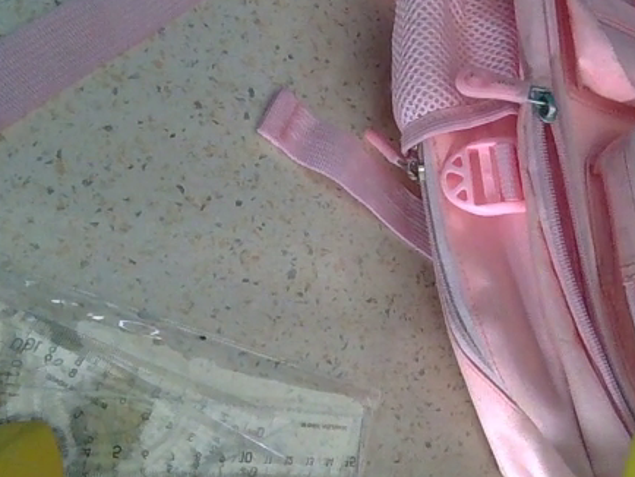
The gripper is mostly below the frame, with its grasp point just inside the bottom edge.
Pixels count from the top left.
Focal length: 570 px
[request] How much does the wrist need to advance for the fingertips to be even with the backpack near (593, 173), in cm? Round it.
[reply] around 19 cm
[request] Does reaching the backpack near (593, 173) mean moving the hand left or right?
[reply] right
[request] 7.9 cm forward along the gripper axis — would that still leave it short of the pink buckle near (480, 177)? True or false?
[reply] true
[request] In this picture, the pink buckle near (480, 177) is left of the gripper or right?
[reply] right
